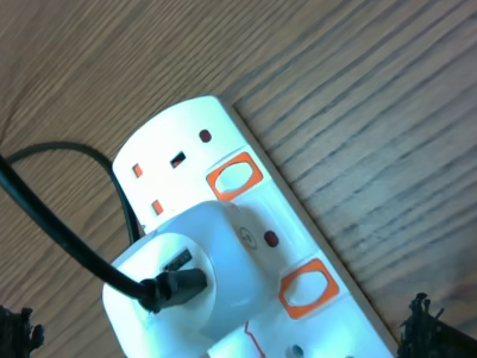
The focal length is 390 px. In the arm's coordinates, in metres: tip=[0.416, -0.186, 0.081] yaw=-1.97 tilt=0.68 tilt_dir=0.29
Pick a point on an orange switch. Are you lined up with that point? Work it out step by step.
Orange switch: at (307, 289)
Where the gripper would land if lowered vertically: (275, 299)
Offset right in the image ≈ 0.005 m
Offset up in the image ≈ 0.000 m
Image right, in the arm's axes = (cos(yaw), sin(yaw)) = (cos(-1.97), sin(-1.97)) = (-0.389, -0.921)
Image up, in the arm's axes = (-sin(yaw), cos(yaw)) = (0.921, -0.389)
Move = offset right × image right + offset up × image up = 0.005 × (-0.389, -0.921) + 0.000 × (0.921, -0.389) = (-0.002, -0.005) m
New position = tip + move = (0.416, -0.186) + (-0.002, -0.005) = (0.414, -0.191) m
Length of the move = √((-0.002)² + (-0.005)²) = 0.005 m
Lined up (within 0.02 m)? 0.005 < 0.02, so yes
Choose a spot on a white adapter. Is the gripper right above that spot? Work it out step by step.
White adapter: at (239, 281)
Where the gripper would land if lowered vertically: (275, 299)
Offset right in the image ≈ -0.008 m
Offset up in the image ≈ 0.007 m
Image right, in the arm's axes = (cos(yaw), sin(yaw)) = (cos(-1.97), sin(-1.97)) = (-0.389, -0.921)
Image up, in the arm's axes = (-sin(yaw), cos(yaw)) = (0.921, -0.389)
Move = offset right × image right + offset up × image up = -0.008 × (-0.389, -0.921) + 0.007 × (0.921, -0.389) = (0.010, 0.005) m
New position = tip + move = (0.416, -0.186) + (0.010, 0.005) = (0.426, -0.181) m
Length of the move = √(0.010² + 0.005²) = 0.011 m
Lined up (within 0.02 m)? 0.011 < 0.02, so yes
